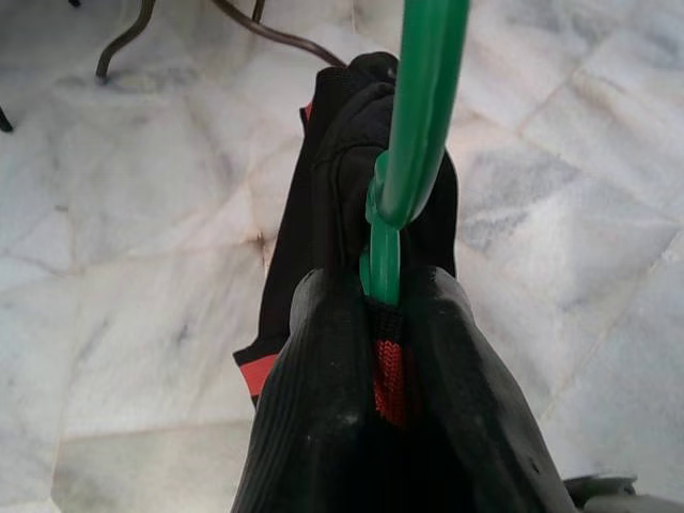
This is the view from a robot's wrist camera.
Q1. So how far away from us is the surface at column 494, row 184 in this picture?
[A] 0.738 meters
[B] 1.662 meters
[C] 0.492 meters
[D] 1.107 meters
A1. [A]

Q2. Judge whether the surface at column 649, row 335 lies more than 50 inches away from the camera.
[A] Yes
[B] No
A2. [B]

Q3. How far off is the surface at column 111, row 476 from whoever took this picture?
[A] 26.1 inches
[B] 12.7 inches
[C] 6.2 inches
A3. [A]

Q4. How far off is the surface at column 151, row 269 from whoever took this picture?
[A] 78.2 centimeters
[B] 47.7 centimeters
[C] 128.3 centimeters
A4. [A]

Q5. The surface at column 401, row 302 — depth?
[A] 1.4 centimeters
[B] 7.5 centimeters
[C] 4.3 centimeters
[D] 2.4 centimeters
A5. [B]

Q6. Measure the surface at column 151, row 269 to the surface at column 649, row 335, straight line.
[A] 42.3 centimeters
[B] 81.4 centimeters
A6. [B]

